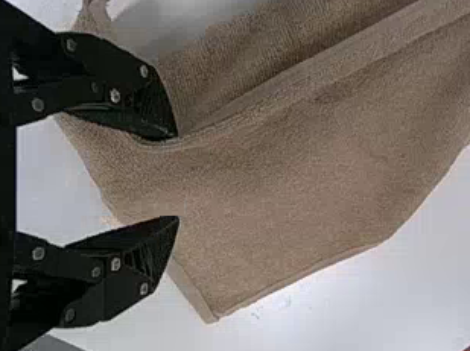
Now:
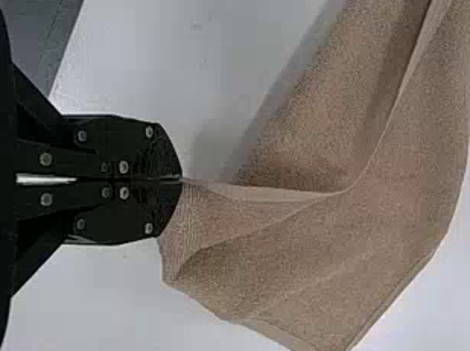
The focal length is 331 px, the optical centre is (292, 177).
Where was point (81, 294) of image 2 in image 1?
out of view
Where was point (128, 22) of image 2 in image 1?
out of view
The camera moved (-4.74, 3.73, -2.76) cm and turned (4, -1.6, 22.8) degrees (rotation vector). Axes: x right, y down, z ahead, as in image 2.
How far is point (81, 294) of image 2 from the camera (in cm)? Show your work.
Same point in image 1: out of view, so can't triangulate
Depth ≈ 26.7 cm
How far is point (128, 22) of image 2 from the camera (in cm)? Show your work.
Same point in image 1: out of view, so can't triangulate
Depth ≈ 22.9 cm
